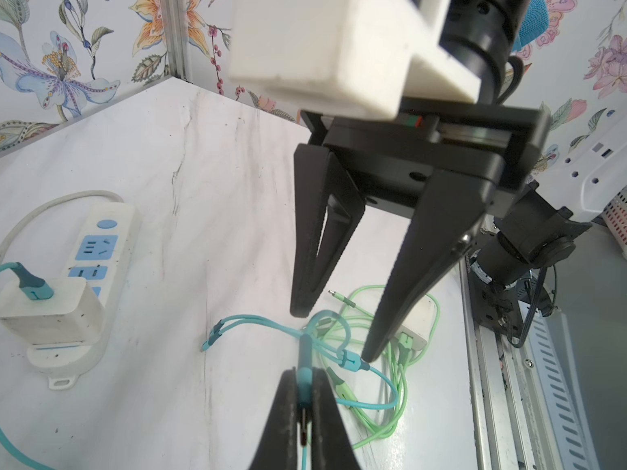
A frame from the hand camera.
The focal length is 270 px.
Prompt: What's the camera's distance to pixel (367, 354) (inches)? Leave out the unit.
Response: 4.7

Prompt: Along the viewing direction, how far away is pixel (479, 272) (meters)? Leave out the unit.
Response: 0.429

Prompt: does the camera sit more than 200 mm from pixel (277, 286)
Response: Yes.

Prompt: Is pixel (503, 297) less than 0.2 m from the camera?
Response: No.

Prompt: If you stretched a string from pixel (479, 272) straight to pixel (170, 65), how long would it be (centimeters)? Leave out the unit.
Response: 82.3

